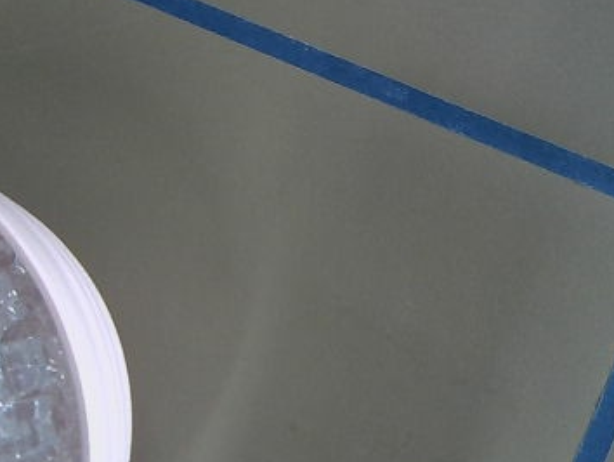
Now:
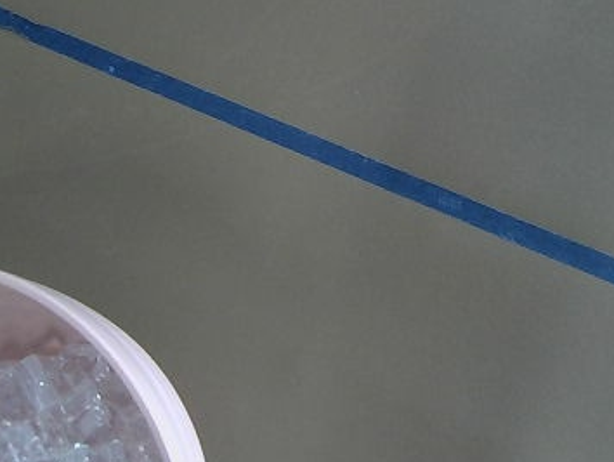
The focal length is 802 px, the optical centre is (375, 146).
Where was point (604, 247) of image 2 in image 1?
[557, 139]
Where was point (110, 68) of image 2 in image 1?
out of view
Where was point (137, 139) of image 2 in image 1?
[64, 28]
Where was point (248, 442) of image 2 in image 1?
[179, 344]
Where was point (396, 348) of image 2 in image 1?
[335, 246]
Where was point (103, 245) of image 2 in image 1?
[27, 140]
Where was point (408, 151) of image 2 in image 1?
[351, 39]
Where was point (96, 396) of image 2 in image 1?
[11, 292]
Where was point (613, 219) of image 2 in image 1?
[567, 109]
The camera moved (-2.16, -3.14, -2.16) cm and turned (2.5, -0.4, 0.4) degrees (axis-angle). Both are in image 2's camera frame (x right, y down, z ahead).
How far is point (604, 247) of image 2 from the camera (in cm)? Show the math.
Same point in image 1: (557, 139)
Lens distortion: small
Corrected for the turn = (557, 139) rotated by (-2.5, 0.4, -0.4) degrees = (563, 173)
Shift in y = 173 − 247 = -74 px
Pixels from centre = 173 − 146 = 27 px
Depth = (focal length × move down − pixels from centre × move ahead) / shift = (802 × (-3.14) − 27 × (-2.16)) / (-74) = (-2518.28 − (-58.32)) / (-74) = -2459.96 / (-74) = 33.2 cm
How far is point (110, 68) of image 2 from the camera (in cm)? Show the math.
Same point in image 1: out of view, so can't triangulate
Depth by eye ≈ 37.1 cm
